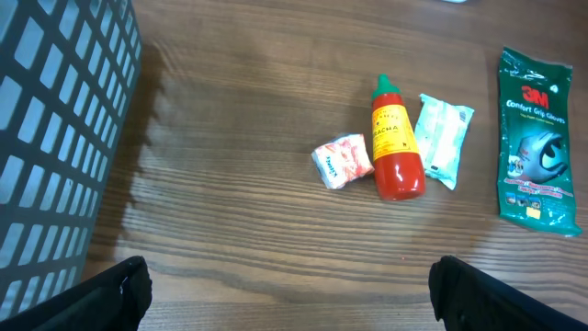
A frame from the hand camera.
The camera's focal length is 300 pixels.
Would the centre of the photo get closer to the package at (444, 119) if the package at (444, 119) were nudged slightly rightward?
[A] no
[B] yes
[A]
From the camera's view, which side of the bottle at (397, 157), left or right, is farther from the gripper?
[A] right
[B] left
[A]
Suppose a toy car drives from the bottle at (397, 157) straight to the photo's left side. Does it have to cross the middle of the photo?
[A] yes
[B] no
[A]
